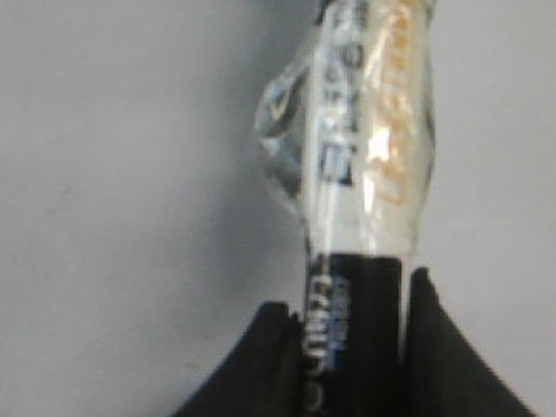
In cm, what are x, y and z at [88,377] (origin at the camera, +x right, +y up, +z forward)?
(-3.9, -3.5, 16.5)

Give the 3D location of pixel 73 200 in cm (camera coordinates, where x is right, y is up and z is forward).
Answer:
(-4.0, 0.2, 15.4)

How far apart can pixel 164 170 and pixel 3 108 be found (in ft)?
0.102

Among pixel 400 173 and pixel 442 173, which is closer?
pixel 400 173

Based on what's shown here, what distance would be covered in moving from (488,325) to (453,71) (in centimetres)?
6.0

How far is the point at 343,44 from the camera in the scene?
11.4 cm

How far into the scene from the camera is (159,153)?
153 millimetres

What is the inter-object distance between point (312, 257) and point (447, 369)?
0.087 feet

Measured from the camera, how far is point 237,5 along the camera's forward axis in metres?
0.146

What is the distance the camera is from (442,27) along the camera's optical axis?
0.152 m

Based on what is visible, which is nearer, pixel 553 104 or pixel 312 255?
pixel 312 255

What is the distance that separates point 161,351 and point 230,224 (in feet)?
0.103

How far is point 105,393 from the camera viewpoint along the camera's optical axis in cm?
16.6

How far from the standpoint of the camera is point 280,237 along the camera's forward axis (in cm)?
16.1

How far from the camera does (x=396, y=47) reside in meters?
0.113

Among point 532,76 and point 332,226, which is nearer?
point 332,226

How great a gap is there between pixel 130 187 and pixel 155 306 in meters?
0.026

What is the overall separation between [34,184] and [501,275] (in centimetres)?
10.1

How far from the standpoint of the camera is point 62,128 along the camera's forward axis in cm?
15.0

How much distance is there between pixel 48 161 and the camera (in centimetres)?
15.1

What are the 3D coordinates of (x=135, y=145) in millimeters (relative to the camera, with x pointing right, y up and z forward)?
(-28, 12, 152)
